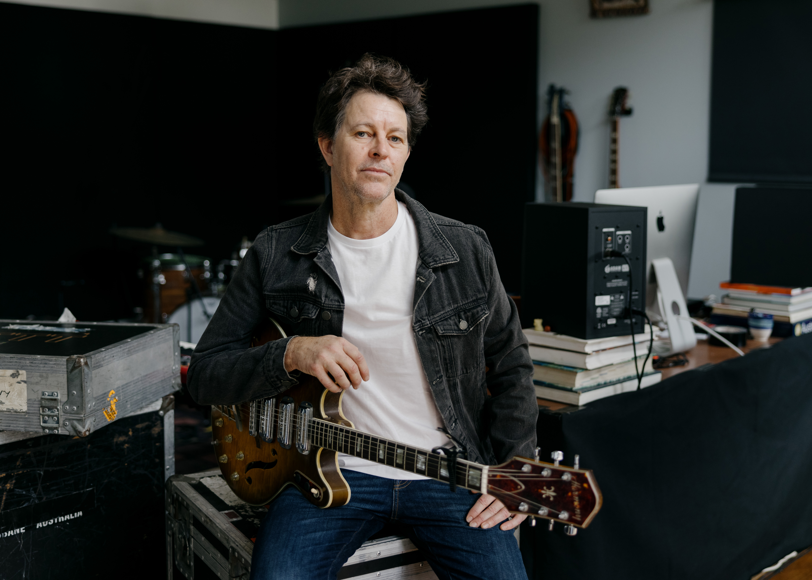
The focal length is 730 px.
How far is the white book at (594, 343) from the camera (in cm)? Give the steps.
Opposite edges: (528, 342), (649, 338)
True size ≈ 30.9 cm
Apparent size = sqrt((649 - 528)^2 + (342 - 338)^2) = 121 px
Depth = focal length * true size / apparent size = 730 * 30.9 / 121 = 186.4 cm
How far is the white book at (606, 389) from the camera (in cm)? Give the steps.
Opposite edges: (535, 393), (659, 381)
True size ≈ 31.1 cm
Apparent size = sqrt((659 - 535)^2 + (393 - 381)^2) = 125 px
Depth = focal length * true size / apparent size = 730 * 31.1 / 125 = 181.6 cm
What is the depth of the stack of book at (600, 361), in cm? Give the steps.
Opposite edges: (533, 374), (659, 373)
True size ≈ 32.0 cm
Apparent size = sqrt((659 - 533)^2 + (374 - 373)^2) = 126 px
Depth = focal length * true size / apparent size = 730 * 32.0 / 126 = 185.4 cm
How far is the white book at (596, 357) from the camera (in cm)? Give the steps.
Opposite edges: (530, 357), (647, 354)
True size ≈ 29.6 cm
Apparent size = sqrt((647 - 530)^2 + (357 - 354)^2) = 117 px
Depth = focal length * true size / apparent size = 730 * 29.6 / 117 = 184.7 cm
